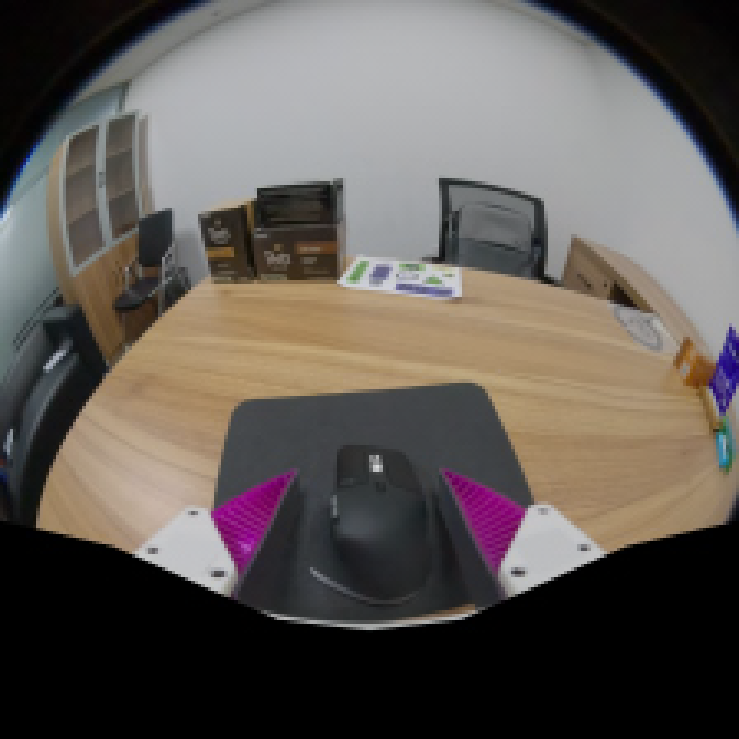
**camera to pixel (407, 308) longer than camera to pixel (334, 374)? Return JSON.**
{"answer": true}

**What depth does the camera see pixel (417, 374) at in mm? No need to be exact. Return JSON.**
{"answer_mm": 308}

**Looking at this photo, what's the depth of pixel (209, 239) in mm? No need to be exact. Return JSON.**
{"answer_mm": 422}

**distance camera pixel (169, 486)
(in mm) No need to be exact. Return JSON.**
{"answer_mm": 196}

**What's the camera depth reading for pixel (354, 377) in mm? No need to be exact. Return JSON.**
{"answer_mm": 303}

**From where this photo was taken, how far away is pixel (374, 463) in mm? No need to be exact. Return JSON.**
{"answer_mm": 187}

